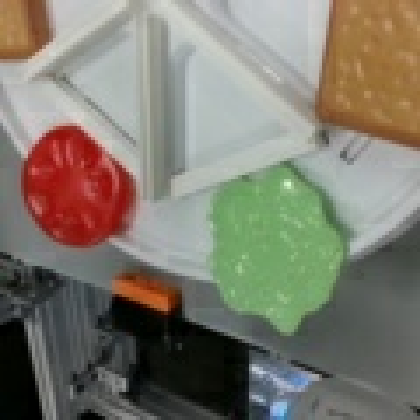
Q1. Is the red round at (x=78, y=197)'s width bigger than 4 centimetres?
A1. Yep

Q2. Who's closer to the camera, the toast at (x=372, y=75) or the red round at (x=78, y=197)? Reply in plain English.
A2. It's the toast.

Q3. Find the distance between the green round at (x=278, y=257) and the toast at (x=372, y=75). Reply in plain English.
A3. Close to 8.8 centimetres.

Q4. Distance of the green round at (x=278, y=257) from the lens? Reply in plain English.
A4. I'd estimate 23.1 centimetres.

